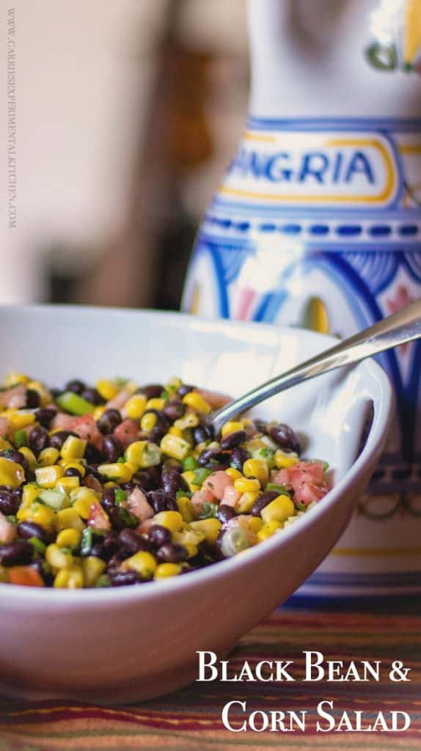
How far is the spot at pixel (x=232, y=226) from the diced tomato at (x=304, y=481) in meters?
0.137 m

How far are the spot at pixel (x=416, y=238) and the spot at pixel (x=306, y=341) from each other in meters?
0.059 m

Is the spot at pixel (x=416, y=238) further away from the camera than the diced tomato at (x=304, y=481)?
yes

